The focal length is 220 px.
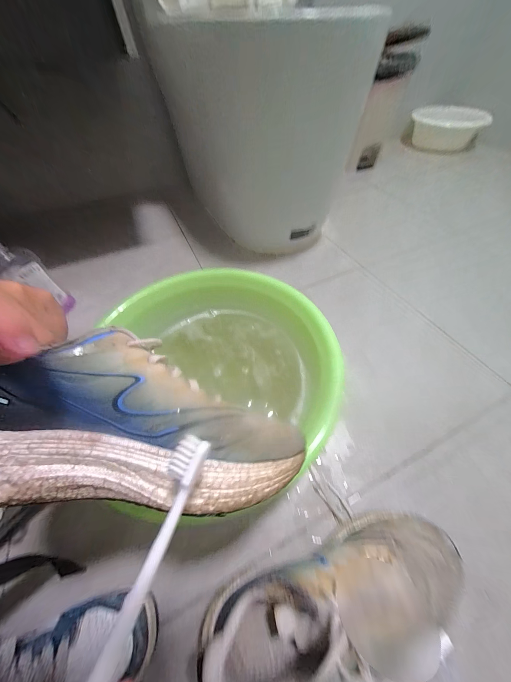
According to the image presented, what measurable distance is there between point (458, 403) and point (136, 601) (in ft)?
1.626

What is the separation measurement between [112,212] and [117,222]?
4.1cm

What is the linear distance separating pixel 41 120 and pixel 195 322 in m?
0.800

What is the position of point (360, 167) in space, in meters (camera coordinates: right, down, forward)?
(0.448, -0.740, 0.949)

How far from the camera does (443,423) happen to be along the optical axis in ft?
1.212

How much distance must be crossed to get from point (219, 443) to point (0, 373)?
0.135 metres

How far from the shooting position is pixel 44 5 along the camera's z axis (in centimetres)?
41.3

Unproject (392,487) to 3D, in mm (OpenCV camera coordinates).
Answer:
(198, 211, 320)

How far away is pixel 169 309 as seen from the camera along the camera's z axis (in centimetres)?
41.7

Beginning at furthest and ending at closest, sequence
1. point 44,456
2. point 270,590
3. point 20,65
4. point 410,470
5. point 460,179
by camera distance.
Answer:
point 460,179, point 20,65, point 410,470, point 270,590, point 44,456

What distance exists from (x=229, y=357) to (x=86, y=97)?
79.9 cm

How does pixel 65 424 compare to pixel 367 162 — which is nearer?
pixel 65 424

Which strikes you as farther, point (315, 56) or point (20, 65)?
point (20, 65)

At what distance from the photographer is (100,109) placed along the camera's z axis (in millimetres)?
612

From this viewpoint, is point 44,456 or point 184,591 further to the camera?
point 184,591

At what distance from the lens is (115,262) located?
0.661 m

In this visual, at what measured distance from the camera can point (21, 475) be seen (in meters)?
0.128

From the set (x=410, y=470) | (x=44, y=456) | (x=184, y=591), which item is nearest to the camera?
(x=44, y=456)

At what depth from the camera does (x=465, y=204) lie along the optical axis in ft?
2.599

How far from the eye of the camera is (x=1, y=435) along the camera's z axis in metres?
0.127

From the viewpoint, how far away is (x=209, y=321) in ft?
1.440

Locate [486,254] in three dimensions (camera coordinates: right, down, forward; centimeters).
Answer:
(66.0, -24.7, 63.5)

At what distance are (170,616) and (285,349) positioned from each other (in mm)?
361
